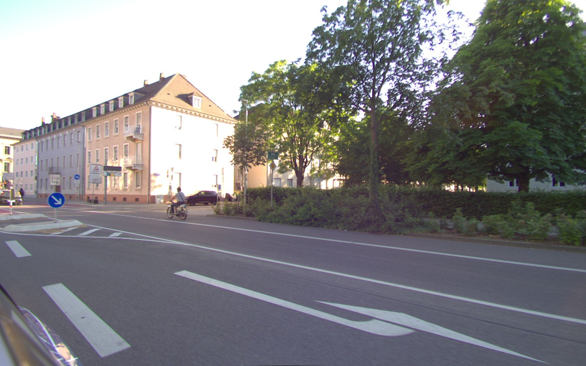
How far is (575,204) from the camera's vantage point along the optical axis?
13.1m

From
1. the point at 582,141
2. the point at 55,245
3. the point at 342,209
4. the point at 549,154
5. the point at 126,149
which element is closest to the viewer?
the point at 55,245

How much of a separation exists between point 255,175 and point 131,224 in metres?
35.6

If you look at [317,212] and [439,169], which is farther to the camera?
[439,169]

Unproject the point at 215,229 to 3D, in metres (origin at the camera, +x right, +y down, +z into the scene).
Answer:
(-2.86, 1.80, 11.87)

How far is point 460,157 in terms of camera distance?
16.4 metres

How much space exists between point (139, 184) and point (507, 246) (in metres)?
35.9

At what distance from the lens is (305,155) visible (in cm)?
2561

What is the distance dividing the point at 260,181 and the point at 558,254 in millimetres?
42090

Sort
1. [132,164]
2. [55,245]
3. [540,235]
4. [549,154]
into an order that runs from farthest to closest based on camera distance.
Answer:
1. [132,164]
2. [549,154]
3. [540,235]
4. [55,245]

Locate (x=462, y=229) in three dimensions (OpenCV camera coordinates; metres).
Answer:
(6.38, 1.69, 11.17)

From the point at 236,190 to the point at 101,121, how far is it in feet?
71.2

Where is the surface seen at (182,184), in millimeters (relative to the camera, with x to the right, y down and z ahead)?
(-12918, 312, 37049)

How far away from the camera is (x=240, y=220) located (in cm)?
1630

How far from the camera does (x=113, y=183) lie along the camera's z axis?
130 ft

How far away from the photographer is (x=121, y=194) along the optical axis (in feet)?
125

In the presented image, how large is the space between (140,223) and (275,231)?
673cm

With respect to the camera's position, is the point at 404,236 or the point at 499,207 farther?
the point at 499,207

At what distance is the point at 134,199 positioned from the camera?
35.8m

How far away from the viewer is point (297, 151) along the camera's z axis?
83.9ft

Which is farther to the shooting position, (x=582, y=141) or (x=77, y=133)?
(x=77, y=133)

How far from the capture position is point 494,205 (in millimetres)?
14293

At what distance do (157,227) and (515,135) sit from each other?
53.8 ft
